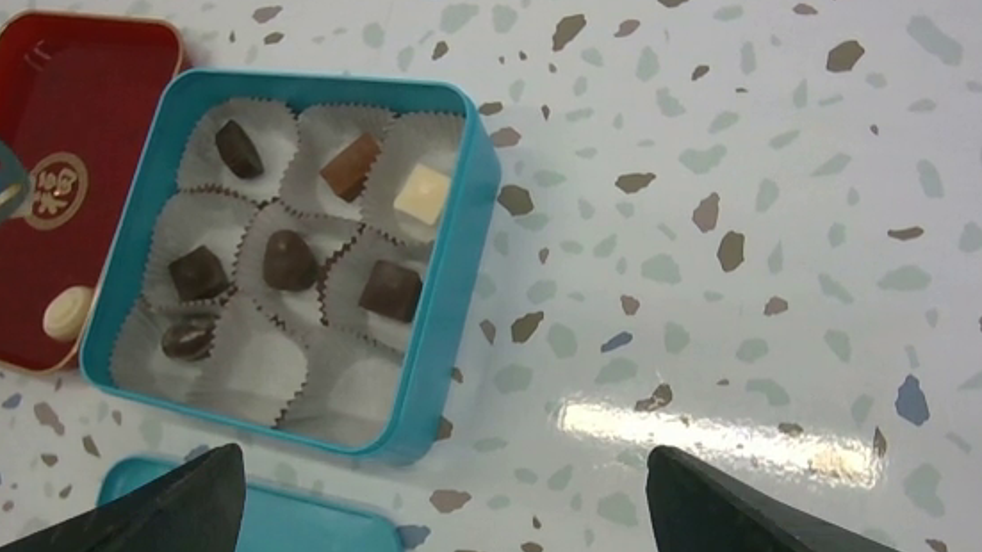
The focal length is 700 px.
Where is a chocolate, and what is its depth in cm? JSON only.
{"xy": [391, 292], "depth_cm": 36.6}
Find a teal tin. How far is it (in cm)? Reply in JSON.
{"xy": [407, 435], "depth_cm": 32.6}
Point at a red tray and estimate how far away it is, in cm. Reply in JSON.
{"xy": [70, 84], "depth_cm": 48.5}
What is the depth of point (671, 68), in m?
0.364
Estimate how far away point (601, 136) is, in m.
0.368
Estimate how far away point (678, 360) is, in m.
0.335
